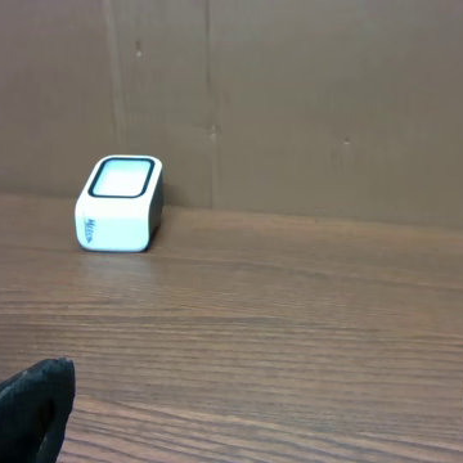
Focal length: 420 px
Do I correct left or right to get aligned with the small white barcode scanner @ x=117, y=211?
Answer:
left
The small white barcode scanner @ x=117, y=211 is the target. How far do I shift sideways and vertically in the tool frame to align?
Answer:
left: 183 millimetres, down: 113 millimetres
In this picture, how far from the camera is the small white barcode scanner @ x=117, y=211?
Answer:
about 493 millimetres
